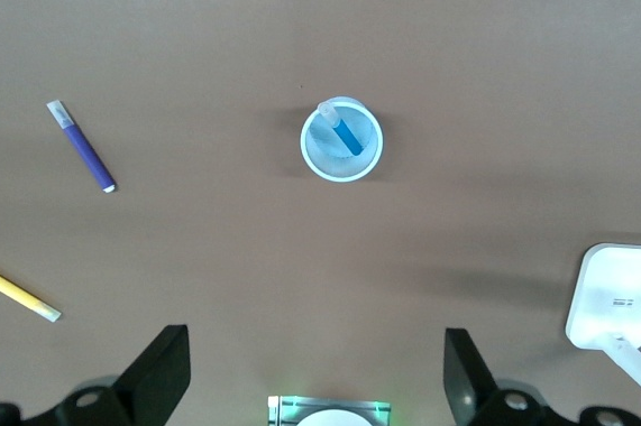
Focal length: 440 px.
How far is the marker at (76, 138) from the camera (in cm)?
54.4
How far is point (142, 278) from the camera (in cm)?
63.0
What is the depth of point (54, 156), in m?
0.577
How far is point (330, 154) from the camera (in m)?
0.559
